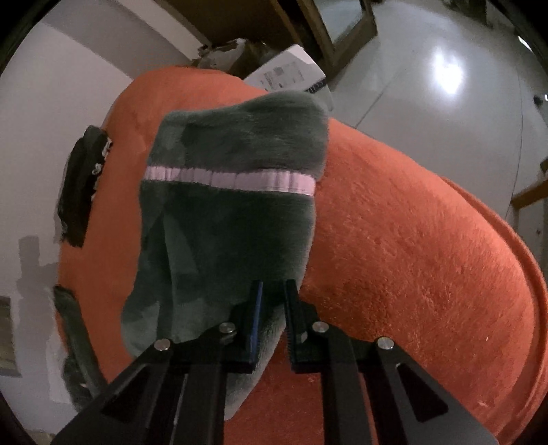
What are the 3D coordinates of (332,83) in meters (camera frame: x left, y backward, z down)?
(-0.233, -0.675, -0.586)

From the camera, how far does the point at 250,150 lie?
137mm

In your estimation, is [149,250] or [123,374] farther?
[149,250]

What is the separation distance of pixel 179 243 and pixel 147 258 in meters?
0.055

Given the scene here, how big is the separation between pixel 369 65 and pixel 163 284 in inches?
39.04

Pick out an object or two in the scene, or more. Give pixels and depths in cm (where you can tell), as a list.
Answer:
- pink band (232, 180)
- white box (291, 74): 49.9 cm

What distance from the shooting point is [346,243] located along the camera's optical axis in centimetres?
13.2

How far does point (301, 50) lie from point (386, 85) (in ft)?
1.163

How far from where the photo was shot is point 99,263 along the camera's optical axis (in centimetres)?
31.3

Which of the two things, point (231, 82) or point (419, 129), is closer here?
point (231, 82)

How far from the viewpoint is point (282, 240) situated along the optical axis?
0.426ft

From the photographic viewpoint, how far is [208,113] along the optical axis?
0.155 meters

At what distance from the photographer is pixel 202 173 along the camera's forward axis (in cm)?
15.7

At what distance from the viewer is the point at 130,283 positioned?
241 millimetres

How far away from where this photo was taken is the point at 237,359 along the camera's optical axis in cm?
6.5

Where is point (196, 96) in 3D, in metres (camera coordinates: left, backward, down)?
(0.112, -0.246, -0.192)

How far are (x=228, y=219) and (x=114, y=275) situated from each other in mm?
273

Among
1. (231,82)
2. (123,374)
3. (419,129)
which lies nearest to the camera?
(123,374)
